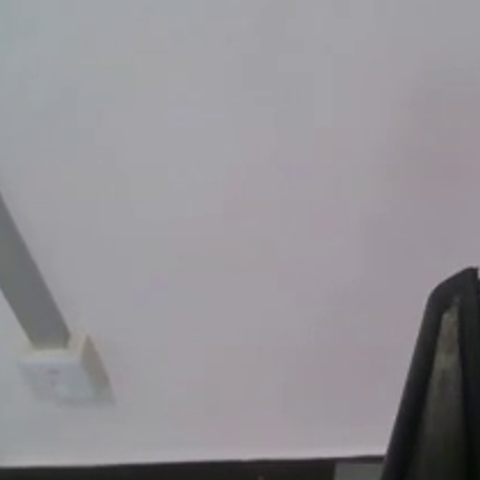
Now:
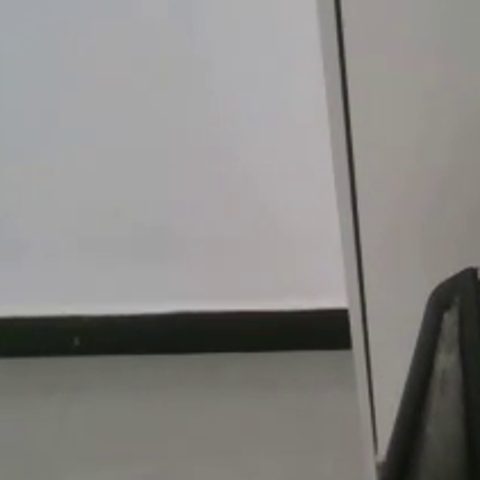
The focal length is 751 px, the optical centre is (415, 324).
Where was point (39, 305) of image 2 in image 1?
[238, 451]
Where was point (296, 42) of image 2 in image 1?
out of view
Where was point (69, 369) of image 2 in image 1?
out of view
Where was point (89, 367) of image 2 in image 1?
out of view
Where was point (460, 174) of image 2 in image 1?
out of view
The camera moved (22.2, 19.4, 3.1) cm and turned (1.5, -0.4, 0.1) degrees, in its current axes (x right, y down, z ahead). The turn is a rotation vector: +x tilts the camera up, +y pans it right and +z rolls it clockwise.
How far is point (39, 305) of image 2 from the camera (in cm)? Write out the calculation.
In image 1: (238, 451)
Lens distortion: small
Without the rotation = (238, 451) rotated by (-1.5, 0.4, -0.1) degrees = (243, 471)
Disparity in x = 243 - 39 = 204 px
Pixels from centre = 243 - 415 = -172 px
Depth = (focal length * move right - pixels from centre * move ahead) / disparity = (751 * 22.2 - (-172) * 3.1) / 204 = (16672.2 - (-533.2)) / 204 = 17205.4 / 204 = 84.3 cm
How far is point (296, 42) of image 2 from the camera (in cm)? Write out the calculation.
In image 1: out of view, so can't triangulate
Estimated depth ≈ 64.1 cm
